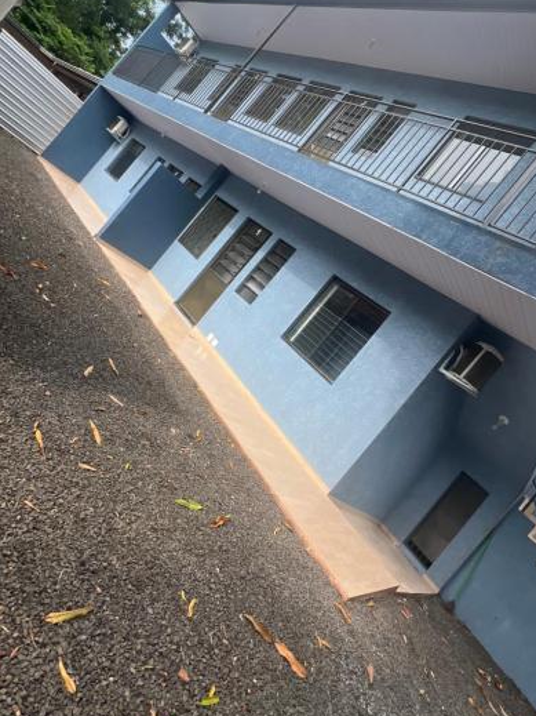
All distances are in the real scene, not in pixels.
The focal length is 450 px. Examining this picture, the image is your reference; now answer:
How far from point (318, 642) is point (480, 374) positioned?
3.92 m

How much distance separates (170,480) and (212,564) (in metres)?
0.85

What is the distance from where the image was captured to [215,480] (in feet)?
15.4

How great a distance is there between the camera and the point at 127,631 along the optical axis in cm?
264

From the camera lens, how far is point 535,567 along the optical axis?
6.18 metres

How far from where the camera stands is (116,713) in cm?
226

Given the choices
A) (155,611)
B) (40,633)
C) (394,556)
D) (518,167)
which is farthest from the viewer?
(394,556)

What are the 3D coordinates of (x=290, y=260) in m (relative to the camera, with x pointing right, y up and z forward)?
(0.43, 1.84, 8.10)

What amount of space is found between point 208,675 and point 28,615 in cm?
105

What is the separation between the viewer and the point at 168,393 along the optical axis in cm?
558

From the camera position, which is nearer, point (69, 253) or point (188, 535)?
point (188, 535)

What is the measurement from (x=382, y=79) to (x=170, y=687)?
957cm

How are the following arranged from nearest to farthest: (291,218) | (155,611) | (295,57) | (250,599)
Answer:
1. (155,611)
2. (250,599)
3. (291,218)
4. (295,57)

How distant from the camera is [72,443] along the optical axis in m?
3.62

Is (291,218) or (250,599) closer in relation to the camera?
(250,599)

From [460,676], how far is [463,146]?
6.85 m

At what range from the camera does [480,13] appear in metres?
5.43

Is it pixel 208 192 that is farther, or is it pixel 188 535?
pixel 208 192

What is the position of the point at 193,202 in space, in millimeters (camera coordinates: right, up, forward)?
(-1788, 3880, 10908)

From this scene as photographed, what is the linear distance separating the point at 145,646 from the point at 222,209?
29.6 ft

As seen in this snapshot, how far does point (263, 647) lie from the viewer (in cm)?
321

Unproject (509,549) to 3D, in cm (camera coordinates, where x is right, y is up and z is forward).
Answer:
(347, -270, 645)

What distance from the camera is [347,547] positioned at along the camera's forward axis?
5.57 metres
